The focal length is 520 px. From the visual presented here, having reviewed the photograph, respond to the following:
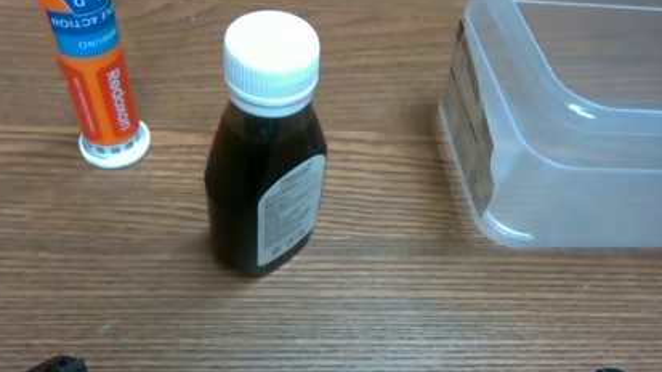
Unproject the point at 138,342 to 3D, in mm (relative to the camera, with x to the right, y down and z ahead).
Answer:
(-77, 62, 206)

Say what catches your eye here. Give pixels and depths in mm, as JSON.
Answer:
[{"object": "orange tube", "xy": [85, 26], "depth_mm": 204}, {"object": "white cap", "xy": [271, 63], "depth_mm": 154}]

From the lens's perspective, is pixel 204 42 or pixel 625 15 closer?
pixel 625 15

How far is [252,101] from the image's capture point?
161mm

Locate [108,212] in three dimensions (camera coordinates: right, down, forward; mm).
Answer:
(-104, 12, 243)

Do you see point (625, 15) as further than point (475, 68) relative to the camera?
Yes

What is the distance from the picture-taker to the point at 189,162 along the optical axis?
0.882ft

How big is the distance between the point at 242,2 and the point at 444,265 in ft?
0.77

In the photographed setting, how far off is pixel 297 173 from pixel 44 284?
0.396 feet

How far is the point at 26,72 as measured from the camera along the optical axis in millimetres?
297

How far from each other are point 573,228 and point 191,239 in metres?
0.18

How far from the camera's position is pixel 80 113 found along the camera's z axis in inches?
9.39

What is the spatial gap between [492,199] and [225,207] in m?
0.12

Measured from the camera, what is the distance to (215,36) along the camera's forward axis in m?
0.34

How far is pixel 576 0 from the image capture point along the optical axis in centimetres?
27.8

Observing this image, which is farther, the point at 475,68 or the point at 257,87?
the point at 475,68

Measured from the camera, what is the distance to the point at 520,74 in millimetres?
190

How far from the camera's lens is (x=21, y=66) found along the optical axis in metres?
0.30
